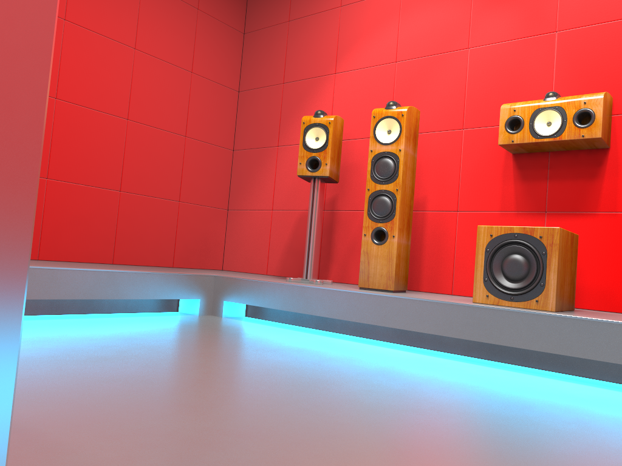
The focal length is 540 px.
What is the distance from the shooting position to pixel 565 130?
2.67 meters

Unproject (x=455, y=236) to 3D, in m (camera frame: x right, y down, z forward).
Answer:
(0.86, 0.02, 3.21)

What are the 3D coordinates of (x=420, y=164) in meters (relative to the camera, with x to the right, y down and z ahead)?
(0.69, -0.44, 3.40)

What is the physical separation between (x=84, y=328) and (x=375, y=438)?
1657 mm

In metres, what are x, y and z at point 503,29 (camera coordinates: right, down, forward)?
(1.12, -1.19, 3.15)

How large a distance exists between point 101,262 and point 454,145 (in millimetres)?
2400

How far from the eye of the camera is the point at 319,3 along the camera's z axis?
406 cm

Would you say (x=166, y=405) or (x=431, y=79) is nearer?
(x=166, y=405)

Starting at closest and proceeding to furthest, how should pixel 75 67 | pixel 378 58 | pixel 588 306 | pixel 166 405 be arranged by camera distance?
1. pixel 166 405
2. pixel 588 306
3. pixel 75 67
4. pixel 378 58

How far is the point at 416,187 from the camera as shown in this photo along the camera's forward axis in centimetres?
340

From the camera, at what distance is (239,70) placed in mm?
4519

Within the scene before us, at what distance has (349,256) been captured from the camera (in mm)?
3669

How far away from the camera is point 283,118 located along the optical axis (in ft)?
13.7

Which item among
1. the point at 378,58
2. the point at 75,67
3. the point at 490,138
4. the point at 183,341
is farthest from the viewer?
the point at 378,58

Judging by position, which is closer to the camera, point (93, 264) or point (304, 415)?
point (304, 415)

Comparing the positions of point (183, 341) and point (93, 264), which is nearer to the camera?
point (183, 341)

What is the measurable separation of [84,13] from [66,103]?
608mm

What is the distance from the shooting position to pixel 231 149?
4.47m

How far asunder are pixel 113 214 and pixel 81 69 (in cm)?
95

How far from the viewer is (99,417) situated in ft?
3.82

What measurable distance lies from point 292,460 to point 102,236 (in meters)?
2.95

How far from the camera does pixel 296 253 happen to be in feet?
13.0

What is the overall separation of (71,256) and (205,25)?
2064 millimetres
